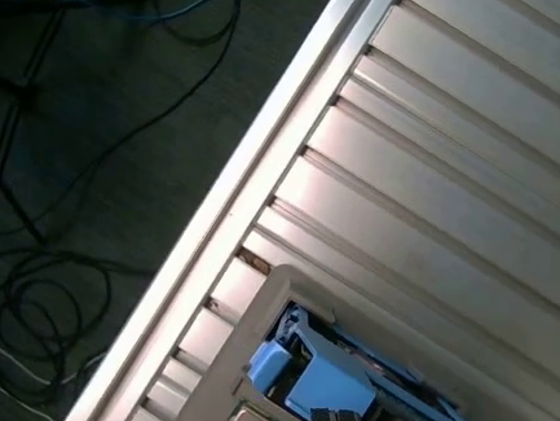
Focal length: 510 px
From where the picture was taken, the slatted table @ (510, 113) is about 13.3 in away.
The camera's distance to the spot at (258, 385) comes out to 6.8 in.
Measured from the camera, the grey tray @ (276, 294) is 13.0 in away.
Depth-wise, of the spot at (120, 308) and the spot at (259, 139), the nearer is the spot at (259, 139).
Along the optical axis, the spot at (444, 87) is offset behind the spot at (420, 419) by 5.9 in.
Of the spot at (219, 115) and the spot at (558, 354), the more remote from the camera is the spot at (219, 115).
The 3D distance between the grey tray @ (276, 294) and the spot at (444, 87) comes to 7.0 in.
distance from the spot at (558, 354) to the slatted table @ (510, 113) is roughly 6.4 in
